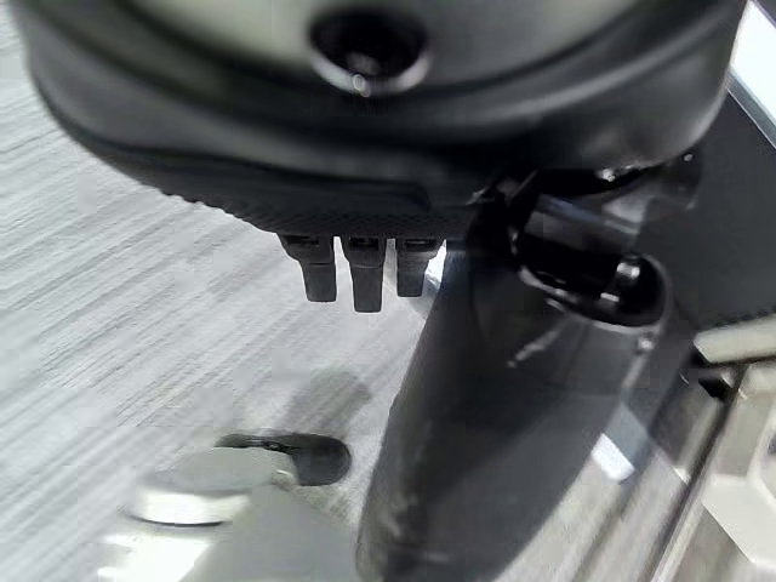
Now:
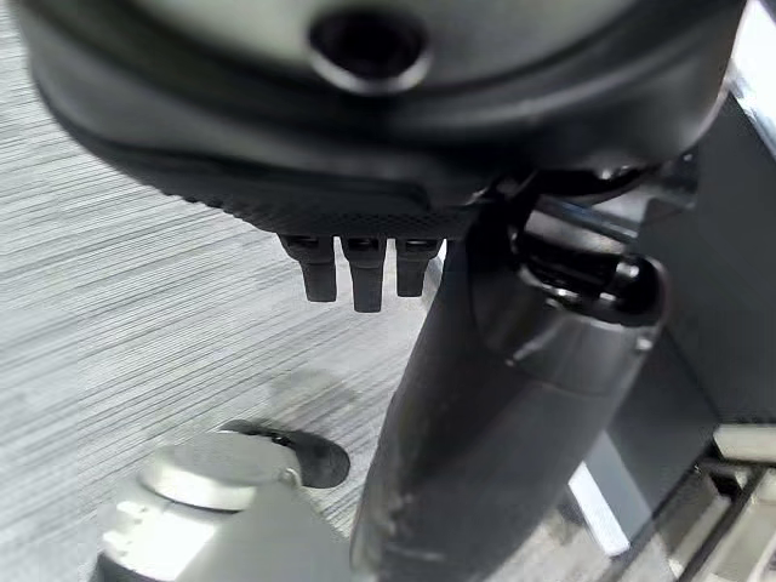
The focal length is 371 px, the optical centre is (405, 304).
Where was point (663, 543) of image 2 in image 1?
[667, 454]
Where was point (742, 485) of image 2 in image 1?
[731, 384]
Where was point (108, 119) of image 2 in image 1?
on the gripper
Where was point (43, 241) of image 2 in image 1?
out of view
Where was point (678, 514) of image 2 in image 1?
[676, 424]
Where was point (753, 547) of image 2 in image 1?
[750, 440]
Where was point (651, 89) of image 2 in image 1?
on the gripper
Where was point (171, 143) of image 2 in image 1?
on the gripper
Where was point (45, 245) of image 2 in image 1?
out of view
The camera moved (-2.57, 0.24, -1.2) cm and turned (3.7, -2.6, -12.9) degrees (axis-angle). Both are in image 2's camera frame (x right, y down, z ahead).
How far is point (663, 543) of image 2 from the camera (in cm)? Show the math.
Same point in image 1: (667, 454)
Lens distortion: small
Without the rotation = (667, 454) rotated by (-3.7, 2.6, 12.9) degrees = (656, 549)
Disparity in x = 656 - 663 = -7 px, too small to triangulate
Estimated depth ≈ 73.9 cm
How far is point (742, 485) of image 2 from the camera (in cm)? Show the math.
Same point in image 1: (731, 384)
Lens distortion: small
Without the rotation = (731, 384) rotated by (-3.7, 2.6, 12.9) degrees = (739, 491)
Disparity in y = 491 - 485 = 6 px, too small to triangulate
Estimated depth ≈ 65.4 cm
